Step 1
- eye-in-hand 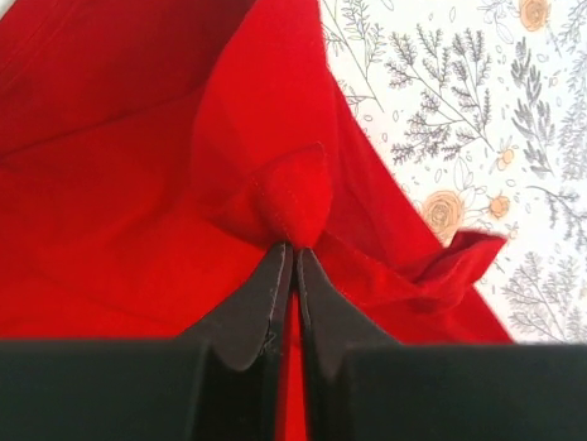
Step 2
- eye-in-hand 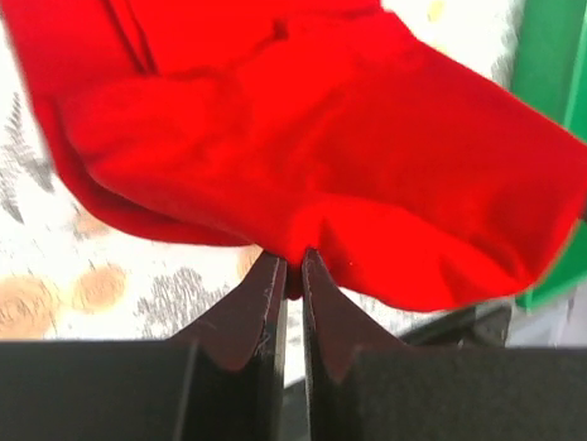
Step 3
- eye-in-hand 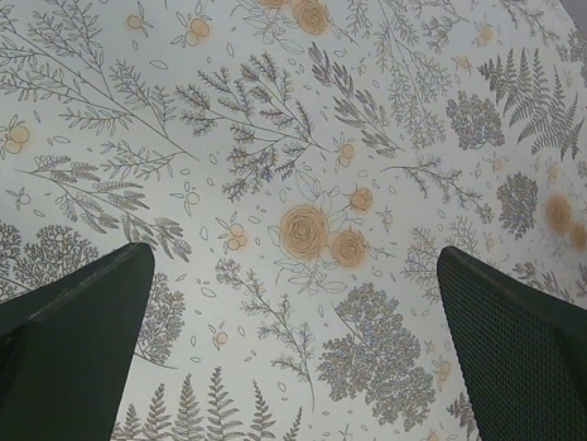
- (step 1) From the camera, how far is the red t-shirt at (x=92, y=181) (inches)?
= 10.2
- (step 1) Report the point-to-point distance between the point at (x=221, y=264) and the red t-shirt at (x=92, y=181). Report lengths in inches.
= 3.4
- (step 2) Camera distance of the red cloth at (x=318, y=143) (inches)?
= 10.5
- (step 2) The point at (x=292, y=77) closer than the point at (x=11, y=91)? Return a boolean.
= false
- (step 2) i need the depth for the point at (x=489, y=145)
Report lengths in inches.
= 9.2
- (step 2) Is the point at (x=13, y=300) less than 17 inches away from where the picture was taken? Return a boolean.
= true
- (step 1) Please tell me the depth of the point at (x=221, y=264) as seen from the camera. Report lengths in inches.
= 11.5
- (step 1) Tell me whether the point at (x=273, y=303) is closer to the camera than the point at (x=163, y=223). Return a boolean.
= true
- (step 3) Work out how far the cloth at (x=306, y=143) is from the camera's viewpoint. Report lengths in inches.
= 14.2
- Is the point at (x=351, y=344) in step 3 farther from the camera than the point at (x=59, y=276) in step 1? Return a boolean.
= true
